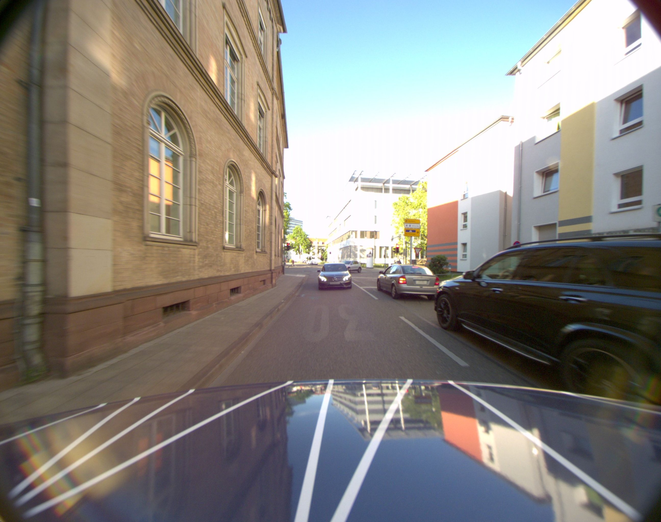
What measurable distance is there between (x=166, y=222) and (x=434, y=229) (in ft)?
84.8

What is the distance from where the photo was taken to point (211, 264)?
246 inches

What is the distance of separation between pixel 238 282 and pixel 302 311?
2.35 metres

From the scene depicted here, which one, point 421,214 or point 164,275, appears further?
point 421,214

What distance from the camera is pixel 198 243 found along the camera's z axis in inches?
232

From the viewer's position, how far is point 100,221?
3.22 m

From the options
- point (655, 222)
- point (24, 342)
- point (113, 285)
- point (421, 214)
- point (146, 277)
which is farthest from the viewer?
point (421, 214)

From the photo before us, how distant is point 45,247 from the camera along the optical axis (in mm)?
2732

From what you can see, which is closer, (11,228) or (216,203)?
(11,228)

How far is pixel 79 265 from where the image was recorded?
296 cm

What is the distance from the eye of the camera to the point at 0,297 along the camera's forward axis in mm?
2541

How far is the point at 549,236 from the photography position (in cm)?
1133

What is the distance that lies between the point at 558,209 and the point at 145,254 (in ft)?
50.1

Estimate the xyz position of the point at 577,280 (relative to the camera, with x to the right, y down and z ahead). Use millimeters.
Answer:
(2718, 190, 2562)

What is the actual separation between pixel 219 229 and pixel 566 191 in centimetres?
1425

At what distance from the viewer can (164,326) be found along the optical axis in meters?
4.59

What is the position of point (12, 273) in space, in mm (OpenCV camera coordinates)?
(-3570, 114, 2598)

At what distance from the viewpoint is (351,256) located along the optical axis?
57.0 m

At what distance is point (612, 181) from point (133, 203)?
582 inches

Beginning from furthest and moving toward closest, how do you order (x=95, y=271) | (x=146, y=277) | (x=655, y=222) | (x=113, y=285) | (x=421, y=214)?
1. (x=421, y=214)
2. (x=655, y=222)
3. (x=146, y=277)
4. (x=113, y=285)
5. (x=95, y=271)

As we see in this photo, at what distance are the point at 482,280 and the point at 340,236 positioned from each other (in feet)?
226

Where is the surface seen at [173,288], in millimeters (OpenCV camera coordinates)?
(-3279, 509, 4814)

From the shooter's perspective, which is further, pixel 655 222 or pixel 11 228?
pixel 655 222
